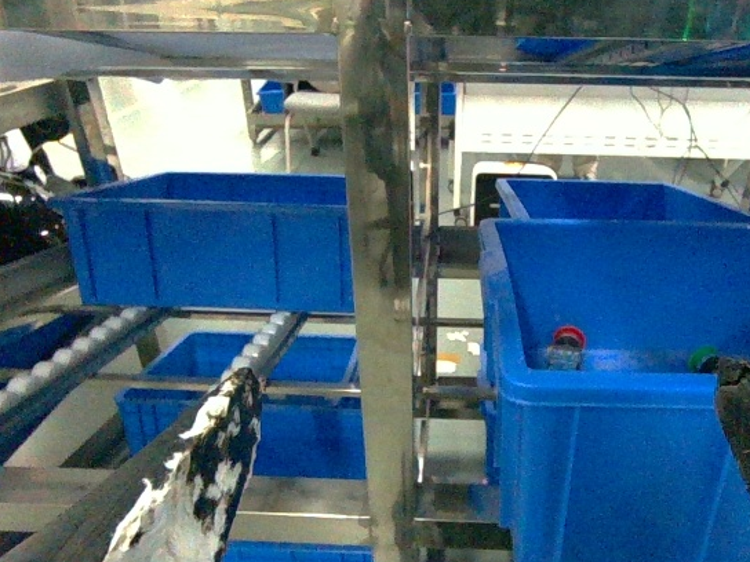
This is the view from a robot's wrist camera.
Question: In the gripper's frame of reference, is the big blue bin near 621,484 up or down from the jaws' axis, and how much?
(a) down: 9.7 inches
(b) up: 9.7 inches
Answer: a

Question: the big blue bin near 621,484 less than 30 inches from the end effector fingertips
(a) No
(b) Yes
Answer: b

